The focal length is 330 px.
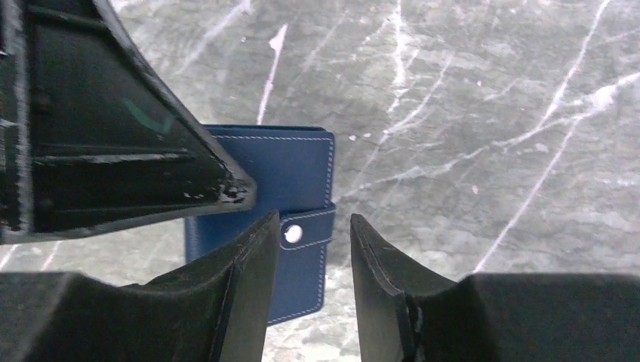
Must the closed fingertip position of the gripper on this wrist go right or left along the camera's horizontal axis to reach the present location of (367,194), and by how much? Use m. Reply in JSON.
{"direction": "right", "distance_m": 0.036}

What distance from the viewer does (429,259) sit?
0.755 feet

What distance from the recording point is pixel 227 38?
246 millimetres

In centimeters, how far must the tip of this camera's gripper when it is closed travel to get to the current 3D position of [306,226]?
2.3

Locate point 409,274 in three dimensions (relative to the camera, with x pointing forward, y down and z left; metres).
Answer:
(0.080, 0.023, -0.020)

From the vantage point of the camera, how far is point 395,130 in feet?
0.770

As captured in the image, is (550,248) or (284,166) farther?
(550,248)

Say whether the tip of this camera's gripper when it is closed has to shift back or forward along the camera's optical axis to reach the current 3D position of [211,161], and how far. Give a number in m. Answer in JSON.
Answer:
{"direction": "back", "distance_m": 0.019}

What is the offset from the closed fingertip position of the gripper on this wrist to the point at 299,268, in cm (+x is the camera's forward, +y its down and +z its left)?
(2.8, 3.0, 0.9)

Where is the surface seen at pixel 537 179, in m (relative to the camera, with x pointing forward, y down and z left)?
(0.227, 0.000, -0.148)

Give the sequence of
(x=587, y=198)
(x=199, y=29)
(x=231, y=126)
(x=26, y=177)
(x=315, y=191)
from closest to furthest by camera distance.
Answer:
(x=26, y=177)
(x=231, y=126)
(x=315, y=191)
(x=587, y=198)
(x=199, y=29)

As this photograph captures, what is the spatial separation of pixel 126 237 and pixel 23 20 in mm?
200

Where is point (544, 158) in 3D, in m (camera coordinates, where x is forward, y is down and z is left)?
(0.227, -0.015, -0.153)

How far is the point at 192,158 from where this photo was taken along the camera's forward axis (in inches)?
4.92

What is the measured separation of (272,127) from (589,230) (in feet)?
0.739

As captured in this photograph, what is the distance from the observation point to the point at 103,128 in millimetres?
104

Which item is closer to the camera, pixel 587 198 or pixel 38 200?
pixel 38 200

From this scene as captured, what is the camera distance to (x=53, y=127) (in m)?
0.095

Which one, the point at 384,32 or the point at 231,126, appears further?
the point at 384,32

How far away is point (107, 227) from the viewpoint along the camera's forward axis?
10.5 centimetres

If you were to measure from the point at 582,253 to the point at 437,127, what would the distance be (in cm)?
13.2

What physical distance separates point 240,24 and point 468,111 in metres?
0.180

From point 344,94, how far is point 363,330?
17.5 cm

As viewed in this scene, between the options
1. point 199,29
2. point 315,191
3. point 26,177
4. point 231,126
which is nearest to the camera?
point 26,177

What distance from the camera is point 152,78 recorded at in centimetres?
10.7

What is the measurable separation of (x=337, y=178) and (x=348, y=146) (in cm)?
2.4

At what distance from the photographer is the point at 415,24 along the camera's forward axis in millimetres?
236
